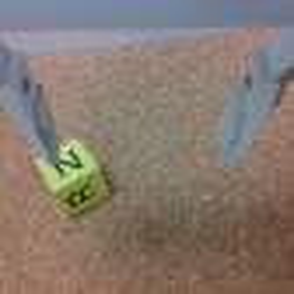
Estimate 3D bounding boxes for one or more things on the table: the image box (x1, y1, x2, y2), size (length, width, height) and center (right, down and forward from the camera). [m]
1. yellow letter cube: [35, 140, 108, 217], [0.034, 0.033, 0.036], [-0.051, 0.024, 0.262] m

